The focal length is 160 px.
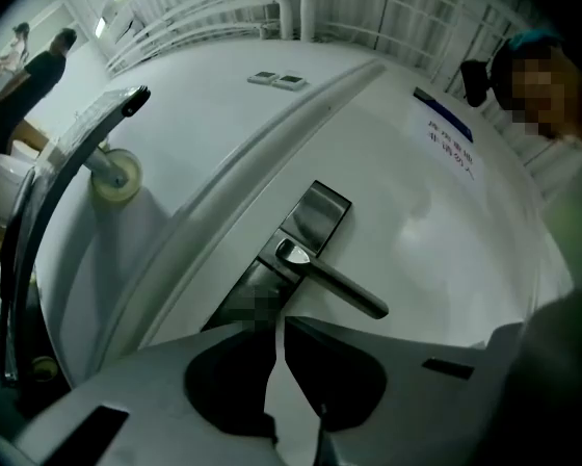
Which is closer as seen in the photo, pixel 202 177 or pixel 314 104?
pixel 202 177

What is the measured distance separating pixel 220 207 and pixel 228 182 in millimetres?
49

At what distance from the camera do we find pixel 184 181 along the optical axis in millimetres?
284

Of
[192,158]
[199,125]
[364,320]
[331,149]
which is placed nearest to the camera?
[364,320]

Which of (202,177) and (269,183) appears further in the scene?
(202,177)

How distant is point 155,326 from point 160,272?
0.303 ft

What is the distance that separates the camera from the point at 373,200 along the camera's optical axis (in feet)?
0.805

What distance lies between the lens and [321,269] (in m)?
0.146

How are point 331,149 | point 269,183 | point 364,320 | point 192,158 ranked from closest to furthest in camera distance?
1. point 364,320
2. point 269,183
3. point 331,149
4. point 192,158

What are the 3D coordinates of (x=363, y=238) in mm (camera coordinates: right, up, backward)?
(108, -8, -226)

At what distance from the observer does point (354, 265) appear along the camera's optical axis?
215 millimetres

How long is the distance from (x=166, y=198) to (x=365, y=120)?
1.553 ft

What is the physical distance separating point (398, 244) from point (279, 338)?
22.6 centimetres

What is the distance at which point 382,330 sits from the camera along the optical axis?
0.618 ft

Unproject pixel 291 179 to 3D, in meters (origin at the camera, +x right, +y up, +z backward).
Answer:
(0.001, 0.088, -0.250)

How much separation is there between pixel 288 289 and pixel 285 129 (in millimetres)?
308

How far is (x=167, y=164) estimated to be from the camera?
11.92 inches

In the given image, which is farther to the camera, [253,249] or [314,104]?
[314,104]

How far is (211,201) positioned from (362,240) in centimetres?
25.1

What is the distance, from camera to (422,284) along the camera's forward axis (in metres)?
0.208

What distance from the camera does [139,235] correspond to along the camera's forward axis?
0.247 meters

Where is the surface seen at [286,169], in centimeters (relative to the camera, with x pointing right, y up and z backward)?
(-0.7, 10.9, -25.7)

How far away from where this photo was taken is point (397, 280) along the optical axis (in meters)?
0.209
